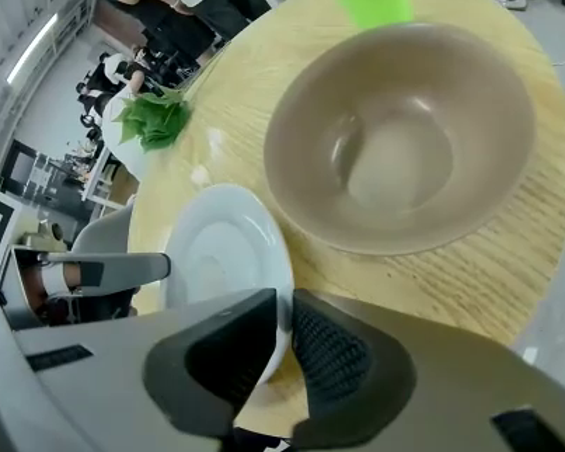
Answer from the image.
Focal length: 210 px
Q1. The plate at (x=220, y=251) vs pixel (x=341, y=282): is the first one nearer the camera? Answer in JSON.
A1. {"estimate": false}

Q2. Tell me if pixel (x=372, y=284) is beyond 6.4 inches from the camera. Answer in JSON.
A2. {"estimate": false}

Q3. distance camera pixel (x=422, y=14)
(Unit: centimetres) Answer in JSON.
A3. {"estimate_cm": 10.2}

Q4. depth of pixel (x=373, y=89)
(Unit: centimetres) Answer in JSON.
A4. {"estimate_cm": 10.4}

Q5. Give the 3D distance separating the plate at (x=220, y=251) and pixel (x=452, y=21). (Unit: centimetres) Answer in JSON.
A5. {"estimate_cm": 25.7}

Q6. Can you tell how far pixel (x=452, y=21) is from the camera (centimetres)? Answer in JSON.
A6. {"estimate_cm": 8.7}

